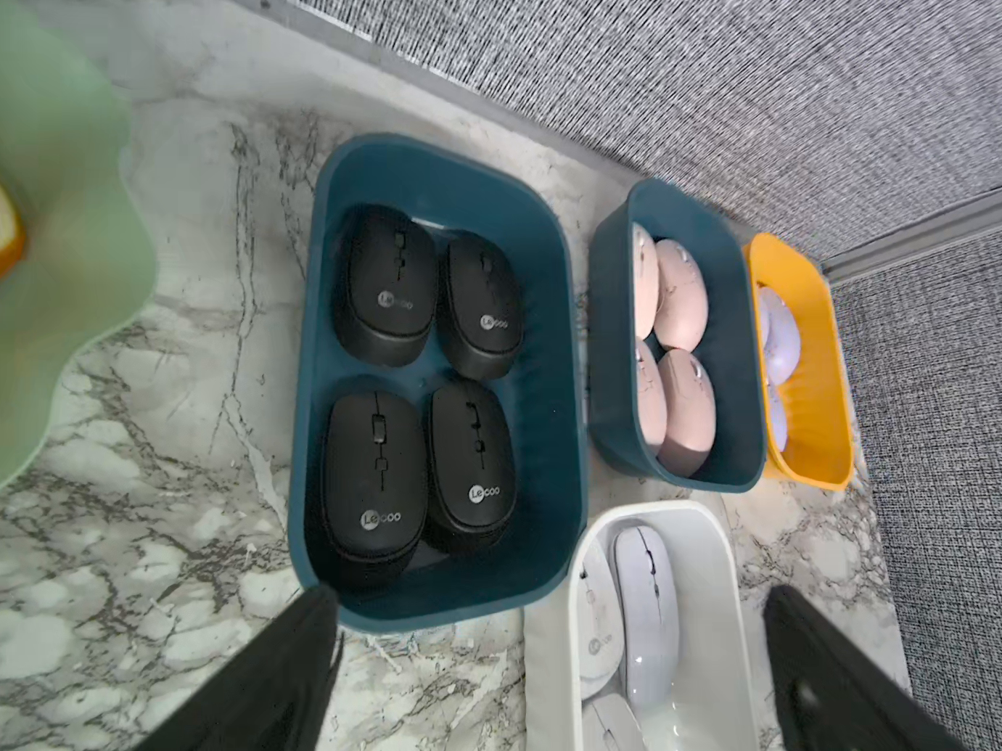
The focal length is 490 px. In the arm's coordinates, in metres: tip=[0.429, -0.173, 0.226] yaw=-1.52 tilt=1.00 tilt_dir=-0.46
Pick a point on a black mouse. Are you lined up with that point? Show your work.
Black mouse: at (383, 313)
Going straight down, the gripper lands at: (307, 557)
Offset right in the image ≈ 0.021 m
Offset up in the image ≈ 0.121 m
Image right, in the arm's axes = (cos(yaw), sin(yaw)) = (cos(-1.52), sin(-1.52)) = (0.051, -0.999)
Image up, in the arm's axes = (-sin(yaw), cos(yaw)) = (0.999, 0.051)
Move = offset right × image right + offset up × image up = 0.021 × (0.051, -0.999) + 0.121 × (0.999, 0.051) = (0.122, -0.015) m
Target = tip + move = (0.429, -0.173) + (0.122, -0.015) = (0.551, -0.188) m
Distance to move = √(0.122² + (-0.015)²) = 0.123 m
Lined up (within 0.02 m)? 0.123 ≥ 0.02, so no
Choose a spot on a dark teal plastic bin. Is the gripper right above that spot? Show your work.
Dark teal plastic bin: at (673, 217)
Going straight down, the gripper lands at: (307, 557)
Offset right in the image ≈ 0.273 m
Offset up in the image ≈ 0.264 m
Image right, in the arm's axes = (cos(yaw), sin(yaw)) = (cos(-1.52), sin(-1.52)) = (0.051, -0.999)
Image up, in the arm's axes = (-sin(yaw), cos(yaw)) = (0.999, 0.051)
Move = offset right × image right + offset up × image up = 0.273 × (0.051, -0.999) + 0.264 × (0.999, 0.051) = (0.278, -0.259) m
Target = tip + move = (0.429, -0.173) + (0.278, -0.259) = (0.707, -0.432) m
Distance to move = √(0.278² + (-0.259)²) = 0.380 m
Lined up (within 0.02 m)? 0.380 ≥ 0.02, so no
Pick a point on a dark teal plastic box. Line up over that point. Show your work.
Dark teal plastic box: at (456, 195)
Going straight down, the gripper lands at: (307, 557)
Offset right in the image ≈ 0.059 m
Offset up in the image ≈ 0.207 m
Image right, in the arm's axes = (cos(yaw), sin(yaw)) = (cos(-1.52), sin(-1.52)) = (0.051, -0.999)
Image up, in the arm's axes = (-sin(yaw), cos(yaw)) = (0.999, 0.051)
Move = offset right × image right + offset up × image up = 0.059 × (0.051, -0.999) + 0.207 × (0.999, 0.051) = (0.210, -0.048) m
Target = tip + move = (0.429, -0.173) + (0.210, -0.048) = (0.639, -0.221) m
Distance to move = √(0.210² + (-0.048)²) = 0.215 m
Already lined up (within 0.02 m)? 0.215 ≥ 0.02, so no
